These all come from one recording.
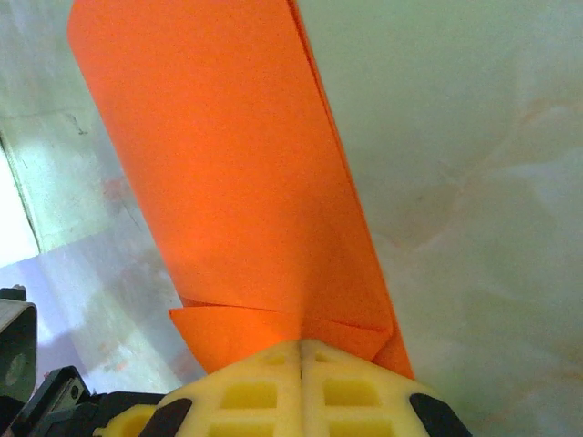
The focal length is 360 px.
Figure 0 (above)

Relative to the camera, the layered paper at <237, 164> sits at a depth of 8.6 cm.
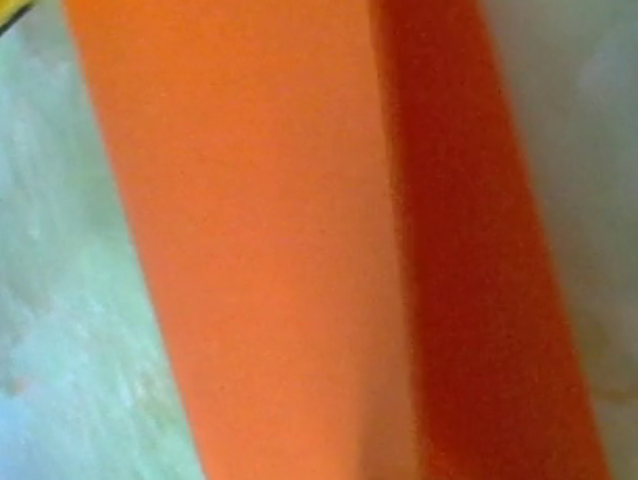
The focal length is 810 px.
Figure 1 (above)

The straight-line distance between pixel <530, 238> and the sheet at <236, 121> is 4.9 cm.
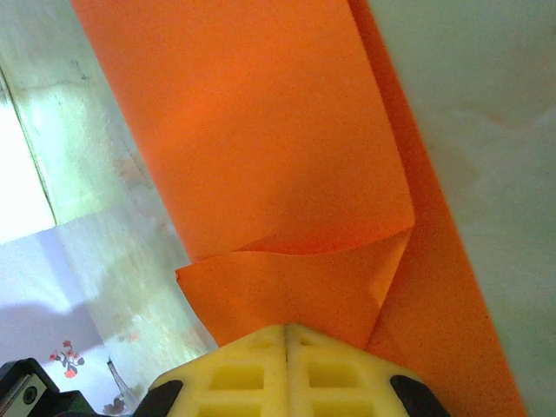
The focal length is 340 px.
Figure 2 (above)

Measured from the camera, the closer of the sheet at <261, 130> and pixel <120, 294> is the sheet at <261, 130>.
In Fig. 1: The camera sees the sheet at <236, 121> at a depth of 10.8 cm.
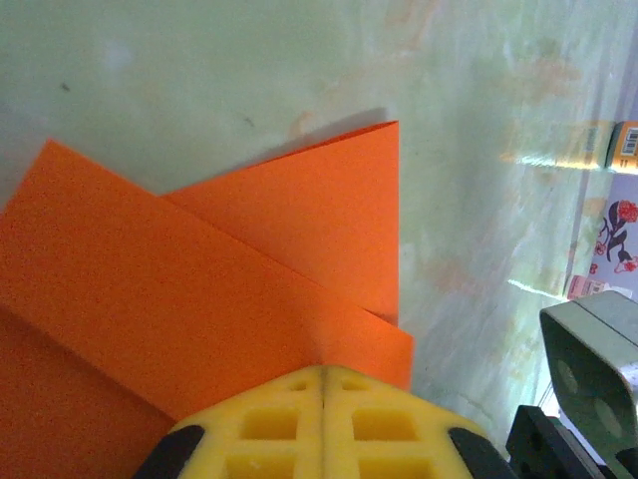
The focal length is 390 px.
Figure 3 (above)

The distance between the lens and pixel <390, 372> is 11.7 cm.
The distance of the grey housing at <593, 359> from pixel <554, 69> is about 14.9 cm.
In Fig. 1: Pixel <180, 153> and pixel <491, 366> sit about 6.4 cm from each other.
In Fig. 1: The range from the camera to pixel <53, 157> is 19.0 cm.
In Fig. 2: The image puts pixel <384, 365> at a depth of 6.8 cm.
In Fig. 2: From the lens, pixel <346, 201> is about 6.3 cm away.
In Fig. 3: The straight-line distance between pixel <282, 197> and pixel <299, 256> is 1.3 cm.
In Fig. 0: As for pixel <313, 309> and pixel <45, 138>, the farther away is pixel <45, 138>.
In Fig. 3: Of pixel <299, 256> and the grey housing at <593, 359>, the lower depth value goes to pixel <299, 256>.
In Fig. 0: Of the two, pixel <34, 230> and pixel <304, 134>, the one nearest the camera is pixel <304, 134>.
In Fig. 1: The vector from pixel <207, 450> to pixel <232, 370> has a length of 3.5 cm.
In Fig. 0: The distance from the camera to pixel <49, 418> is 14.4 cm.
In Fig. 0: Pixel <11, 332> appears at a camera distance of 11.7 cm.
